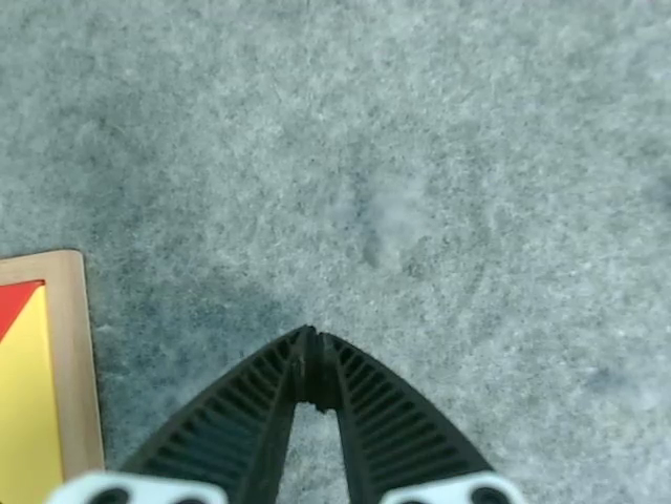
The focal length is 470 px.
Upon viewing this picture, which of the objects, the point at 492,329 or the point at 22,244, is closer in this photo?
the point at 492,329

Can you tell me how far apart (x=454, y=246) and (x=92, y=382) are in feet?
0.442

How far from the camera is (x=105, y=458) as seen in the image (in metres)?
0.168

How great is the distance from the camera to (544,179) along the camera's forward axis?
15.2cm

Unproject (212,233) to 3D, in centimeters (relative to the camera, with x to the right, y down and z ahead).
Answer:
(-4.8, -0.7, 16.7)

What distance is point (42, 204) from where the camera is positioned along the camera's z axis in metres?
0.179

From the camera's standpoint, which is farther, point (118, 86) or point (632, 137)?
point (118, 86)

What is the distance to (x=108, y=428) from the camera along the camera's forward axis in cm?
16.8

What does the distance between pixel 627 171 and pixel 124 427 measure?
0.619 feet

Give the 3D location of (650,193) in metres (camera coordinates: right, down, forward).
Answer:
(0.094, -0.018, 0.147)

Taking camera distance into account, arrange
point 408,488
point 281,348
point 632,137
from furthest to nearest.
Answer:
point 632,137 → point 281,348 → point 408,488

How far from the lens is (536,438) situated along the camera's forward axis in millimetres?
147

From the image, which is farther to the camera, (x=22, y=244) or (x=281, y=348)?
(x=22, y=244)

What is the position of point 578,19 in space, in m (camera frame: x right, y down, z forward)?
(0.075, -0.076, 0.154)

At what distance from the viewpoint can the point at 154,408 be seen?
6.55 inches

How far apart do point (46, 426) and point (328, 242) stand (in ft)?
0.381

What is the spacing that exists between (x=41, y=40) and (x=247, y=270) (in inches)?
4.90

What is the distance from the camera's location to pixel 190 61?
0.174m

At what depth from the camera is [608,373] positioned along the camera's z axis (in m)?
0.145

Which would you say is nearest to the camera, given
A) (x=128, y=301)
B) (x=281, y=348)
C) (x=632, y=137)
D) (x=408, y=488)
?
(x=408, y=488)

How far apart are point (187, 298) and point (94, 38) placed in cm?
10.6

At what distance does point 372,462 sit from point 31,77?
7.58 inches

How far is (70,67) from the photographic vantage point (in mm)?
181
